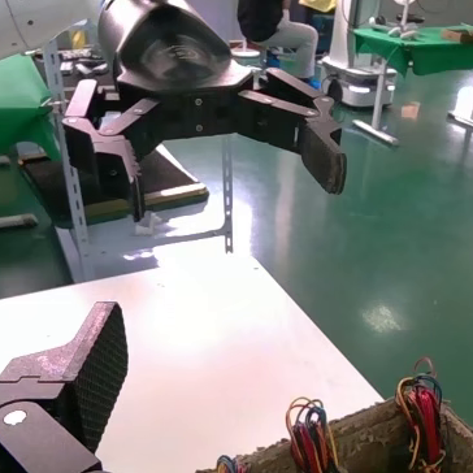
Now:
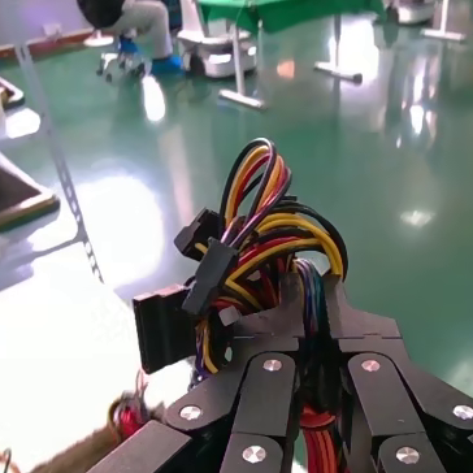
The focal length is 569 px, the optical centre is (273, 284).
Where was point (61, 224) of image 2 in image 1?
[208, 214]
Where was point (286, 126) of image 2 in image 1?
[411, 166]
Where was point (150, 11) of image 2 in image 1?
[302, 33]
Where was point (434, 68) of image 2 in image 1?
out of view
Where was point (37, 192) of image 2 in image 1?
[190, 182]
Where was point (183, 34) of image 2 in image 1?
[328, 60]
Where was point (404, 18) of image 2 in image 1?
out of view
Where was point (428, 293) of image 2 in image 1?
out of view
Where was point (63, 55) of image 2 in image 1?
hidden
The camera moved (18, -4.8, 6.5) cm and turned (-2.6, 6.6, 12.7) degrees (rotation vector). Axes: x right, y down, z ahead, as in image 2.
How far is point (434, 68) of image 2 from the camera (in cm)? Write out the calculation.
Same point in image 1: out of view, so can't triangulate
Depth by eye ≈ 413.9 cm
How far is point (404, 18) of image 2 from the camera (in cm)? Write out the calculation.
Same point in image 1: out of view, so can't triangulate
Depth by eye ≈ 533.0 cm
